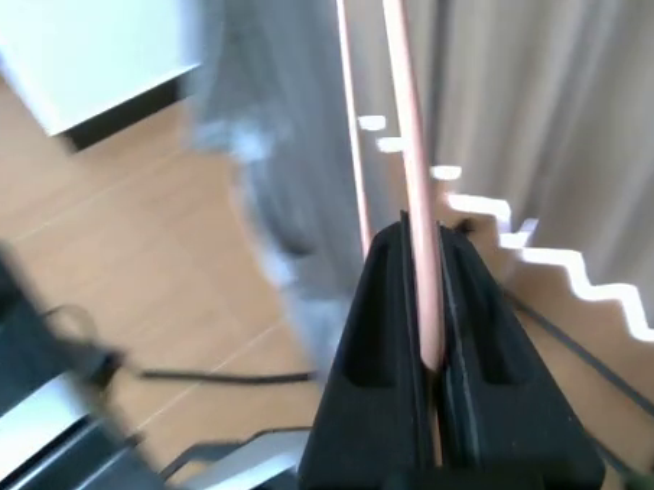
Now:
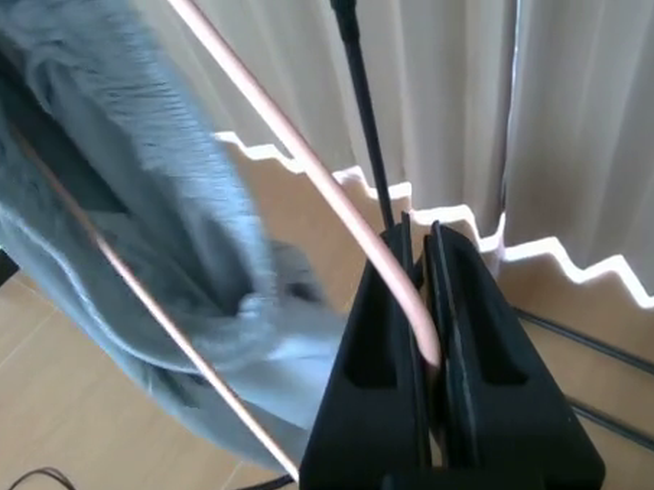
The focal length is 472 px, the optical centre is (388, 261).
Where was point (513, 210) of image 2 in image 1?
[545, 212]
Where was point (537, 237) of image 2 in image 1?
[557, 246]
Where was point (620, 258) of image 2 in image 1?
[627, 286]
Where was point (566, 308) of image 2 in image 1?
[566, 317]
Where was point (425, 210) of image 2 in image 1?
[466, 195]
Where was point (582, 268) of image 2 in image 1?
[593, 284]
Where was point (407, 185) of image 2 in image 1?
[458, 170]
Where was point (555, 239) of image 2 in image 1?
[573, 251]
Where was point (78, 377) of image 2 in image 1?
[121, 249]
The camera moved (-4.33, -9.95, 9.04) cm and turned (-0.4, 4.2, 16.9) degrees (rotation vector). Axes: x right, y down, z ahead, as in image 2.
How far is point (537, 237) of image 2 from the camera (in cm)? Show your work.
In image 1: (557, 246)
Lens distortion: small
With the camera's turn undone = (557, 246) rotated by (0.4, -4.2, -16.9) degrees = (508, 201)
Parallax in y = 201 − 237 = -36 px
Pixels from centre = 201 − 261 = -60 px
Depth = (focal length × move down − pixels from centre × move ahead) / parallax = (472 × (-9.95) − (-60) × 9.04) / (-36) = (-4696.4 − (-542.4)) / (-36) = -4154 / (-36) = 115.4 cm
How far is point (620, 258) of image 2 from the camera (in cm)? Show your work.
In image 1: (627, 286)
Lens distortion: small
With the camera's turn undone = (627, 286) rotated by (0.4, -4.2, -16.9) degrees = (582, 219)
Parallax in y = 219 − 258 = -39 px
Pixels from centre = 219 − 261 = -42 px
Depth = (focal length × move down − pixels from centre × move ahead) / parallax = (472 × (-9.95) − (-42) × 9.04) / (-39) = (-4696.4 − (-379.68)) / (-39) = -4316.72 / (-39) = 110.7 cm
